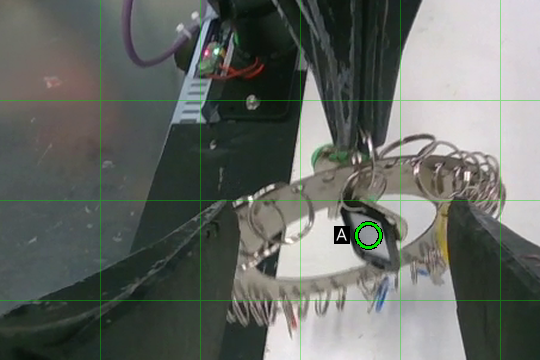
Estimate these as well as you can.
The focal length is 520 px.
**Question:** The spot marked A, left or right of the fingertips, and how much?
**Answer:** right 0.9 centimetres

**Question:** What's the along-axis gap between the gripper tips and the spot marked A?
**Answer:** about 0.8 centimetres

